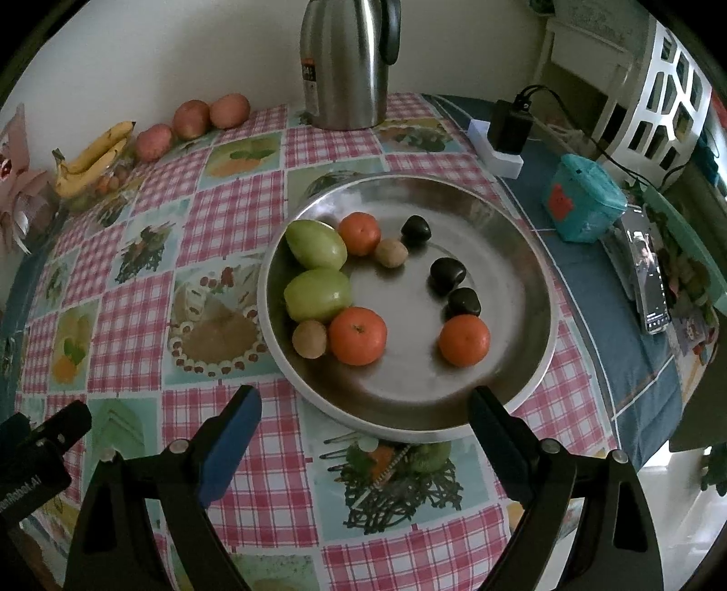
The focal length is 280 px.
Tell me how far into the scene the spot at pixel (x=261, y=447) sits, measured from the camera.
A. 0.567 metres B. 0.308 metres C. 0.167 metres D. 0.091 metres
C. 0.167 metres
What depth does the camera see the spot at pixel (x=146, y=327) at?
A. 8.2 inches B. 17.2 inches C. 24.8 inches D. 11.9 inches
A. 8.2 inches
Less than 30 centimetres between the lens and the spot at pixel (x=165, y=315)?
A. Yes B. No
A. Yes
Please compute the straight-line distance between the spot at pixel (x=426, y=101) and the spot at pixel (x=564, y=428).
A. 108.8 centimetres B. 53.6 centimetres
B. 53.6 centimetres
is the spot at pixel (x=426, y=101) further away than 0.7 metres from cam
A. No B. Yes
A. No
